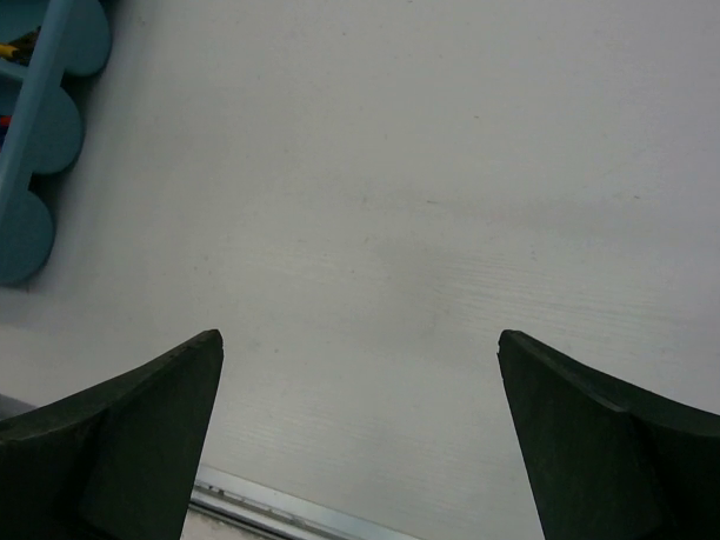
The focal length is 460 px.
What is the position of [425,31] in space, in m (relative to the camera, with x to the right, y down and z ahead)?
(0.064, -0.233, 0.448)

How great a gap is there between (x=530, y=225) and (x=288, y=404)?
0.26m

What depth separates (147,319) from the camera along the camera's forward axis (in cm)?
46.7

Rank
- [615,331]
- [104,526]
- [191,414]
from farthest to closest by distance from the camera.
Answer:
1. [615,331]
2. [191,414]
3. [104,526]

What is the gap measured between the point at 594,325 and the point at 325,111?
0.31 meters

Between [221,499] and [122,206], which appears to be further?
[122,206]

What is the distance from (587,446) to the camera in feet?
0.30

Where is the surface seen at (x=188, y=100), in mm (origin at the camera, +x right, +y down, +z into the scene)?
(-190, -188, 511)

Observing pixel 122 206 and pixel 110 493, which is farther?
pixel 122 206

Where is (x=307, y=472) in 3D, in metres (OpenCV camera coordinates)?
(-0.045, 0.172, 0.392)

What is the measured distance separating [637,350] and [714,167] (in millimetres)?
156

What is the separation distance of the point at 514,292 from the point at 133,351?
1.214 feet

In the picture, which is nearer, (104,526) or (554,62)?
(104,526)

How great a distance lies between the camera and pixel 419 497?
36.5 cm

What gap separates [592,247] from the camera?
36.6 centimetres

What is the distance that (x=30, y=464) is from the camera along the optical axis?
0.210ft

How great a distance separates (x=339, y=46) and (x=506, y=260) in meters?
0.28

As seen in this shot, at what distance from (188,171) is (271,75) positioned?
13.3 cm

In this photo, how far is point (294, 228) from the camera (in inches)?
17.41

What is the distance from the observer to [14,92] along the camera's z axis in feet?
1.75

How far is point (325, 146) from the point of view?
17.76 inches

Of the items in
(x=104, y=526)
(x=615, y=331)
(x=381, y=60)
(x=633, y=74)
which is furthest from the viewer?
(x=381, y=60)

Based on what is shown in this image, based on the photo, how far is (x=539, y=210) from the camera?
0.38m
